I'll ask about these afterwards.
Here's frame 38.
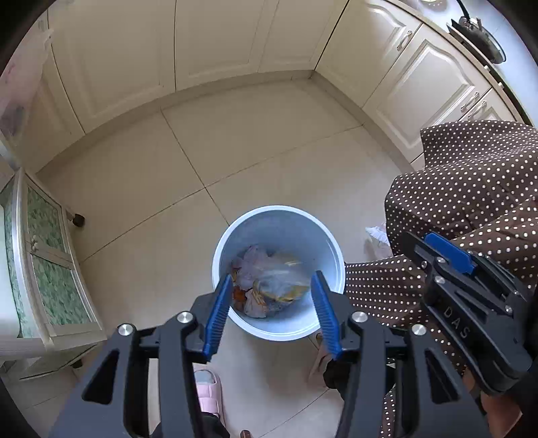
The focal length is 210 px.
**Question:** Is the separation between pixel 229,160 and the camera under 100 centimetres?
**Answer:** yes

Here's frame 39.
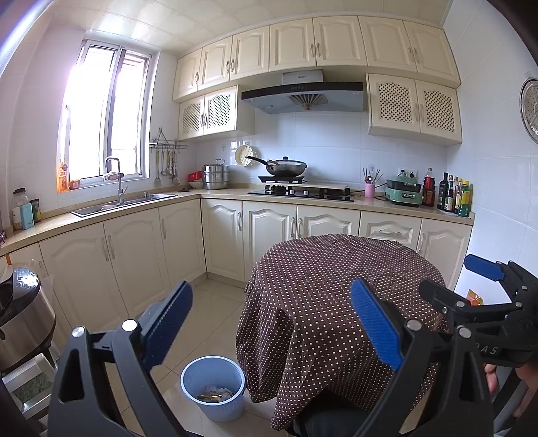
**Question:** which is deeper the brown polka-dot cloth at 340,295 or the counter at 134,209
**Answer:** Of the pair the brown polka-dot cloth at 340,295 and the counter at 134,209, the one farther out is the counter.

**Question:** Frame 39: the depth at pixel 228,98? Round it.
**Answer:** The camera is separated from pixel 228,98 by 161 centimetres.

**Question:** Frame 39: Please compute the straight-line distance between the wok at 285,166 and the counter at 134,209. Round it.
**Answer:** From the wok at 285,166 to the counter at 134,209 it is 110 centimetres.

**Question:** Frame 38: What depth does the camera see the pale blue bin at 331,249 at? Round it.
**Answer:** From the lens, the pale blue bin at 331,249 is about 40 centimetres away.

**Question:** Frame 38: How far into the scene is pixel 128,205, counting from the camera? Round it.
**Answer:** Relative to the camera, pixel 128,205 sits at a depth of 57 centimetres.

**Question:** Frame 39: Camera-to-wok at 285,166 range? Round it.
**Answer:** The camera's distance to the wok at 285,166 comes out to 152 centimetres.

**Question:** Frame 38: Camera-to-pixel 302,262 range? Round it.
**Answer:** Looking through the camera, pixel 302,262 is about 52 centimetres away.

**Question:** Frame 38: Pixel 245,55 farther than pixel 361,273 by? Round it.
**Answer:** Along the optical axis, pixel 245,55 lies beyond pixel 361,273 by 38 centimetres.

